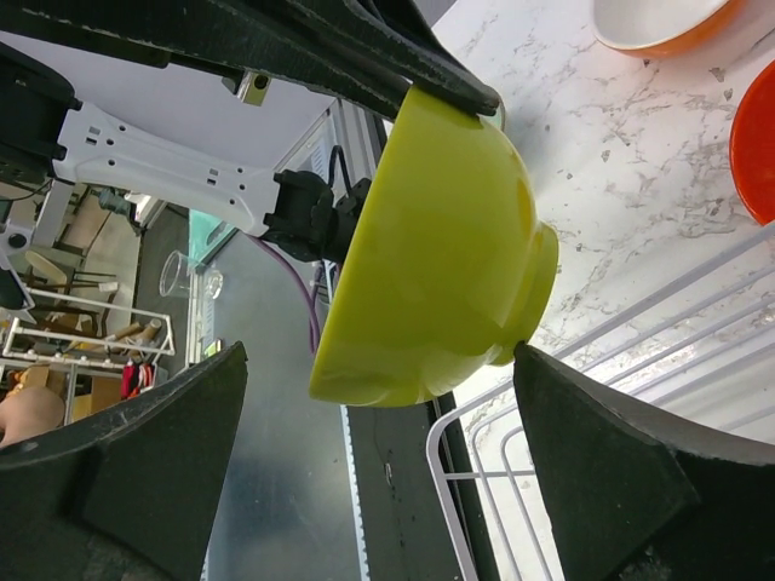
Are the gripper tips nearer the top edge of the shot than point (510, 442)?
Yes.

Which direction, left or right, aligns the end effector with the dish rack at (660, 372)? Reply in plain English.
To grasp the dish rack at (660, 372), the jaws have to slide right.

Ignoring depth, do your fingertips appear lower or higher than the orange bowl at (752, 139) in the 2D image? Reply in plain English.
The fingertips are lower in the 2D image.

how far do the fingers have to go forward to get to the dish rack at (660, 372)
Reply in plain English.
In the pointing direction, the distance still to close between the jaws and the dish rack at (660, 372) is 88 millimetres.

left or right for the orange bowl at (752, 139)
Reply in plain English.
Horizontally, the orange bowl at (752, 139) is offset from the gripper to the right.

